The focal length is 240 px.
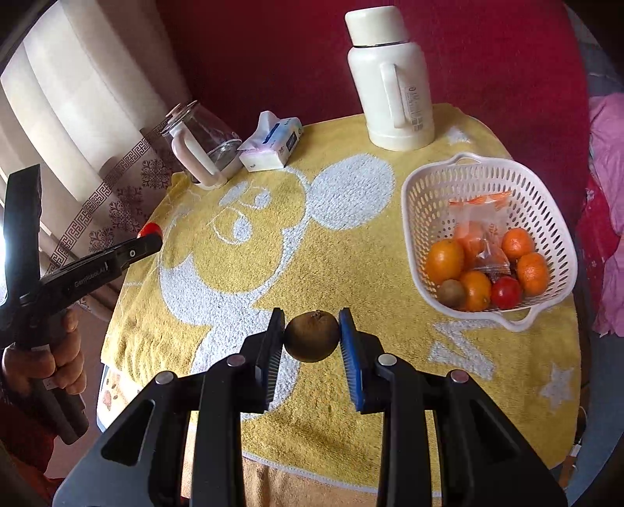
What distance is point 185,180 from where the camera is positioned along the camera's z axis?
0.549 meters

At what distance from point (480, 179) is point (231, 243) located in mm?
362

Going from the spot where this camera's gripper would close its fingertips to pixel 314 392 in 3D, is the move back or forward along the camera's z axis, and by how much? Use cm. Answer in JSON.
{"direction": "forward", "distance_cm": 7.8}

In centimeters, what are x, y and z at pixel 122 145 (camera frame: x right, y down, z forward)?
(-67.4, -39.8, 60.0)

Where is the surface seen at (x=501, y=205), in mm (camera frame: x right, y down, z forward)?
(185, -48, 172)

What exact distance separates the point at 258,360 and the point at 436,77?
90.8 cm

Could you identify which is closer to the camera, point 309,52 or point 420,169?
point 420,169

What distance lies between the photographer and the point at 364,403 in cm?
6.2

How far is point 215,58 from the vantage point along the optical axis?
2.322ft

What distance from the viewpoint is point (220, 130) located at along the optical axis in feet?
1.483

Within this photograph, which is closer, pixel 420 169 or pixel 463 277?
pixel 463 277

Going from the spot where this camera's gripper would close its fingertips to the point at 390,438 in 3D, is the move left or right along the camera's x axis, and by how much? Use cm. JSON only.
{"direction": "right", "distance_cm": 1.9}

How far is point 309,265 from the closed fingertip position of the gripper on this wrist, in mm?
166

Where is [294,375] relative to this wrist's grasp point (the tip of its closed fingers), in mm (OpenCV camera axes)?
(-17, 87, 96)

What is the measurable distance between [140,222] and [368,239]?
779 millimetres

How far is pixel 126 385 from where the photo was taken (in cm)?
28.2

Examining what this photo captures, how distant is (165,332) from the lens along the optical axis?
32.2 cm

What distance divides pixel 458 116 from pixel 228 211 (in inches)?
19.14

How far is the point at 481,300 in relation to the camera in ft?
0.544

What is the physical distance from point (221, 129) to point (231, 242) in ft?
0.916

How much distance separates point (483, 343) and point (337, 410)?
0.152 metres

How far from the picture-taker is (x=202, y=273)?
359 mm

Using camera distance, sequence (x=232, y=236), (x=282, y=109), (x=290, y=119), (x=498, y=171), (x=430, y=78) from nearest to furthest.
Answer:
(x=498, y=171), (x=232, y=236), (x=290, y=119), (x=430, y=78), (x=282, y=109)

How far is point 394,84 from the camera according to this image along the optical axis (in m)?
0.234

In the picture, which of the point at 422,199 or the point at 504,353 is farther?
the point at 422,199

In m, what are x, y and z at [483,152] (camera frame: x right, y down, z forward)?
(0.285, -0.169, 0.288)

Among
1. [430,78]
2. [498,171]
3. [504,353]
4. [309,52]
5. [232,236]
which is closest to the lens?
[504,353]
